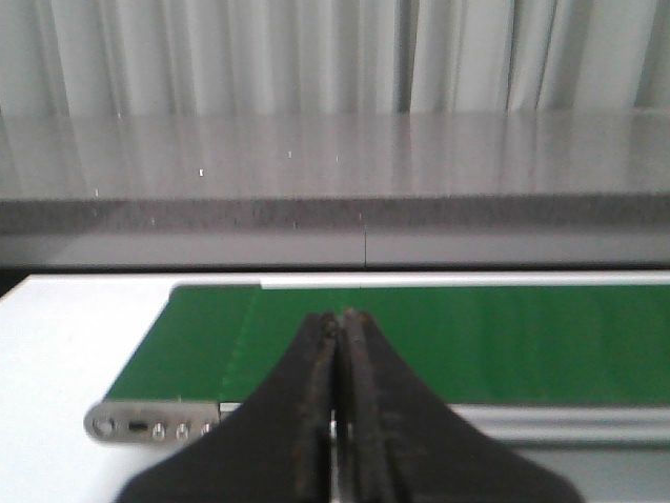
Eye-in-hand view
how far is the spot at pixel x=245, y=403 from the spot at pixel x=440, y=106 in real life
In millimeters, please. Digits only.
1014
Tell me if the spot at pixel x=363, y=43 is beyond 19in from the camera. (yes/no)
Yes.
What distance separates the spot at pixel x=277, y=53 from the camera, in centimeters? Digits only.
97.3
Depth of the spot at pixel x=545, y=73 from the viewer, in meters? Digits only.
0.997
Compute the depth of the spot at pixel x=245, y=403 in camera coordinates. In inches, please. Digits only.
3.2
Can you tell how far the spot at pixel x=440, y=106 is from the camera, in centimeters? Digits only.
102.0
